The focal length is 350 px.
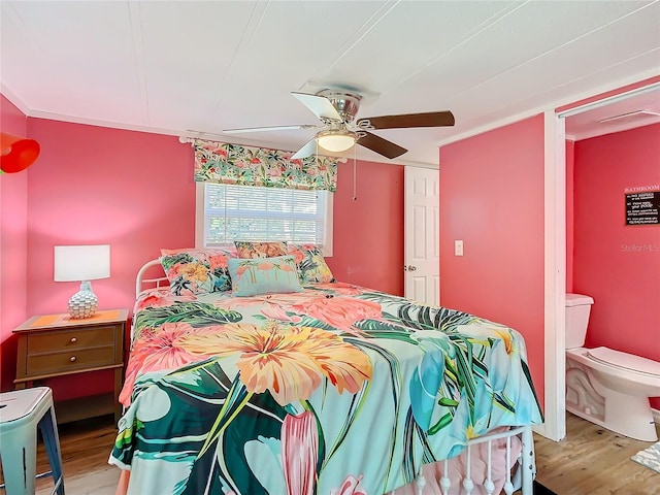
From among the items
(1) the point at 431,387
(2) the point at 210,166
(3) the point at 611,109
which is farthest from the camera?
(2) the point at 210,166

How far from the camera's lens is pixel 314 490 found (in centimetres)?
113

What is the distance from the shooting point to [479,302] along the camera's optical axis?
298 cm

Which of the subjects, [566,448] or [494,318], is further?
[494,318]

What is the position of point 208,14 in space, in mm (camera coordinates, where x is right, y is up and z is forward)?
(-500, 960, 1458)

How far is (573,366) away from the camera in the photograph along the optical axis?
2.73m

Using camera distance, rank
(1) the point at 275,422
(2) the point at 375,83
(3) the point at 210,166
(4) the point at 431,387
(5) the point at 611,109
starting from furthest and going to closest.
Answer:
(3) the point at 210,166
(5) the point at 611,109
(2) the point at 375,83
(4) the point at 431,387
(1) the point at 275,422

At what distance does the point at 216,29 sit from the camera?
5.11ft

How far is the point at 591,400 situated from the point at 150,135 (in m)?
4.01

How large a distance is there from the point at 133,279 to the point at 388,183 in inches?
107

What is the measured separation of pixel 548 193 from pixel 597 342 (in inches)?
58.9

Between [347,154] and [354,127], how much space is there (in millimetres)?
1567

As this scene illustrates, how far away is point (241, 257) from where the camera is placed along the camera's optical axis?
109 inches

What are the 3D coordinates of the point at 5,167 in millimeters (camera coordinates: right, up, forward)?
(-1545, 381, 1682)

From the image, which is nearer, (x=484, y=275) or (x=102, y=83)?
(x=102, y=83)

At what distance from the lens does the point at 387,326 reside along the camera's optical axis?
5.45 ft

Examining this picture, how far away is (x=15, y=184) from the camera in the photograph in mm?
2354

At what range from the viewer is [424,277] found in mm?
4062

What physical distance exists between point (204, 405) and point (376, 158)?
3297 millimetres

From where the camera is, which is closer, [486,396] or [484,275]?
[486,396]

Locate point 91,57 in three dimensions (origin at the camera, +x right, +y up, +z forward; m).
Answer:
(-1.21, 0.97, 1.79)

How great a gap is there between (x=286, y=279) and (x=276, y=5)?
1651mm

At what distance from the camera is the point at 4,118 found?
86.4 inches
